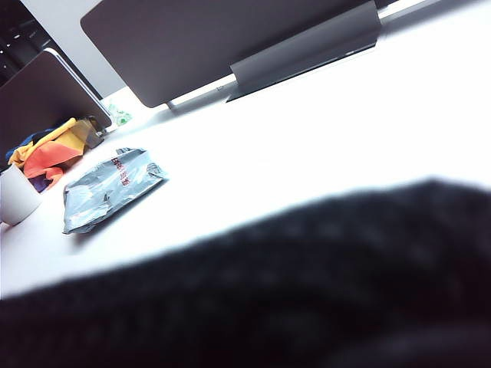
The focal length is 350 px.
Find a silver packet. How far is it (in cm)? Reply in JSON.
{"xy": [107, 188], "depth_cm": 70.0}
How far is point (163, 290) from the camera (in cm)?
42.1
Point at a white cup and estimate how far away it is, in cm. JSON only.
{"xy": [14, 196], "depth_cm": 101.6}
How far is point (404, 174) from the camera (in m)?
0.36
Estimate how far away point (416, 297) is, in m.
0.26
